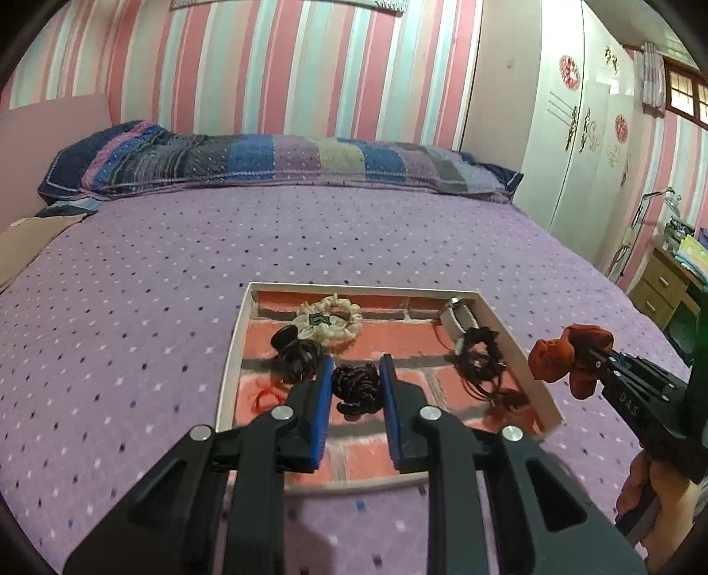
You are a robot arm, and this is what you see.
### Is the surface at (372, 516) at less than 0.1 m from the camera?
No

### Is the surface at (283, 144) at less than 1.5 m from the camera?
Yes

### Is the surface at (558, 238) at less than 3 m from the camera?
Yes

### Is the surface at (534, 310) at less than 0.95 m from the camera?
Yes

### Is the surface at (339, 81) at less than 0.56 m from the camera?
No

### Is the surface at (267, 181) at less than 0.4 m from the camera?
No

